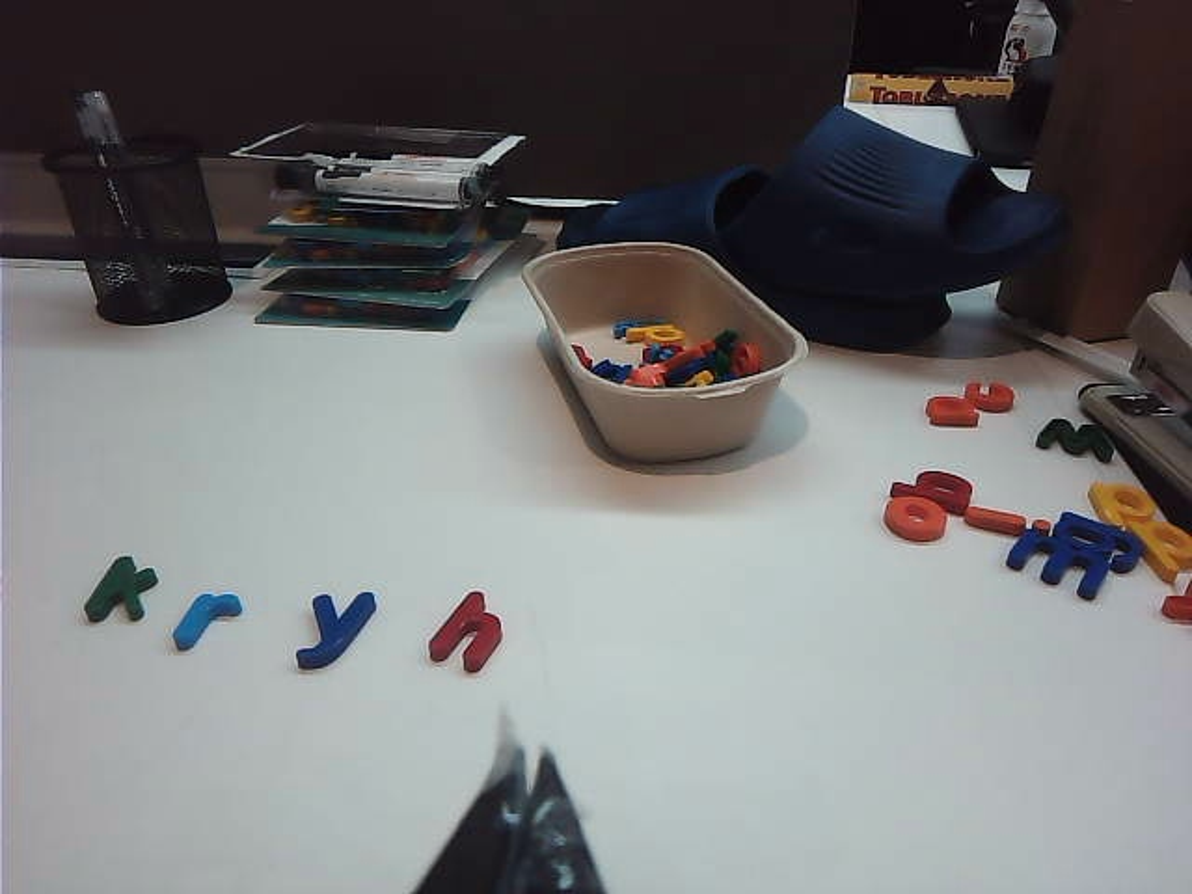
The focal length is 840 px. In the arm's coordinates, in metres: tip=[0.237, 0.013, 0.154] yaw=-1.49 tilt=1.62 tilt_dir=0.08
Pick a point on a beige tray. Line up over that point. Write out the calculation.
Beige tray: pixel (665, 419)
Where the gripper would land: below the image
Gap right in the image: about 0.029 m
Gap up in the image: about 0.267 m
Image right, in the arm's axes = (cos(yaw), sin(yaw)) = (cos(-1.49), sin(-1.49)) = (0.081, -0.997)
Image up, in the arm's axes = (-sin(yaw), cos(yaw)) = (0.997, 0.081)
Move = gap right * image right + gap up * image up = 0.029 * (0.081, -0.997) + 0.267 * (0.997, 0.081) = (0.269, -0.007) m
Target = tip + move = (0.237, 0.013) + (0.269, -0.007) = (0.506, 0.006) m
Length of the move = sqrt(0.269^2 + (-0.007)^2) = 0.269 m
Lined up before the move (within 0.02 m)? 0.269 >= 0.02, so no
